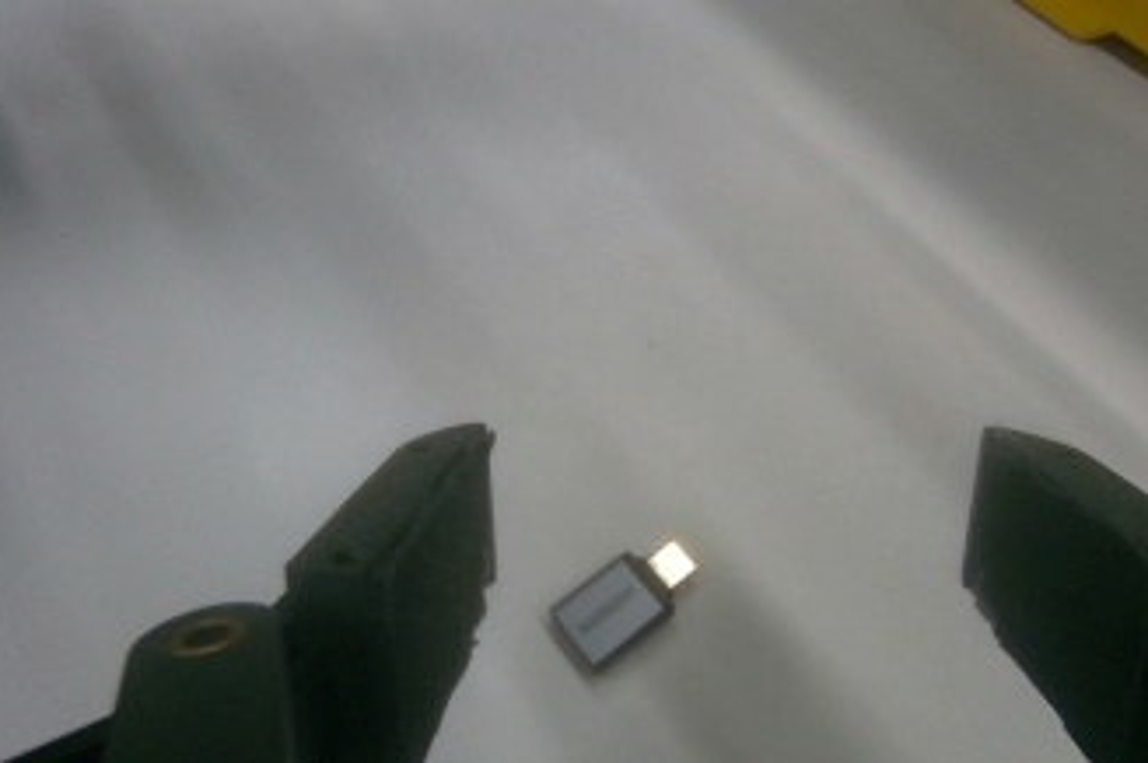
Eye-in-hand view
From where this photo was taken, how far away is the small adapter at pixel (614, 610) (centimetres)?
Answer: 14 cm
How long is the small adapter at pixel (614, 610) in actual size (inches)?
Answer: 1 in
